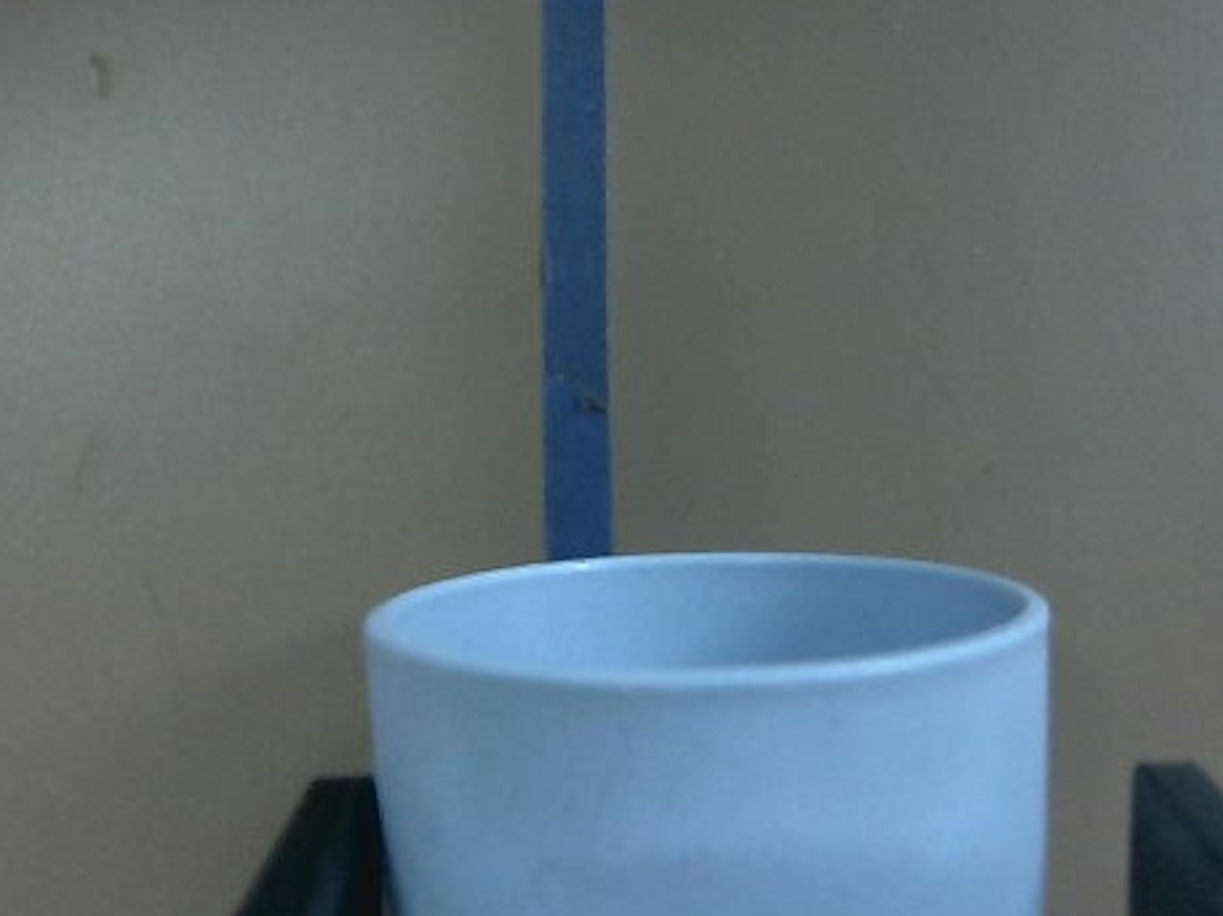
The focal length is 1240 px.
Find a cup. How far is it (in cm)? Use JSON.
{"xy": [668, 770], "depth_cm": 12.4}
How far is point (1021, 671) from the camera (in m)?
0.160
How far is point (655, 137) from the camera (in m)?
0.195
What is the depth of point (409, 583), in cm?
18.4
